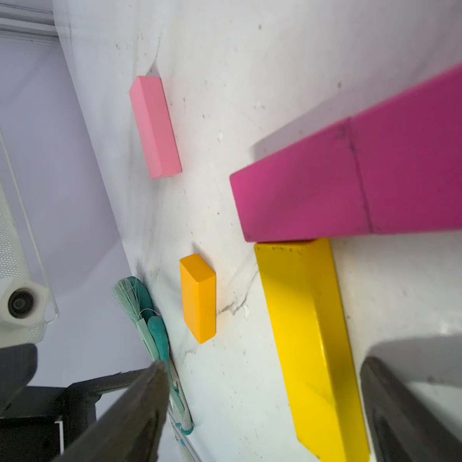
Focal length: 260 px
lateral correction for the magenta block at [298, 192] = right
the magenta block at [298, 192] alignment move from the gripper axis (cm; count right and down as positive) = (1.1, -5.9)
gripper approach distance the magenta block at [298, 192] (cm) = 1.8
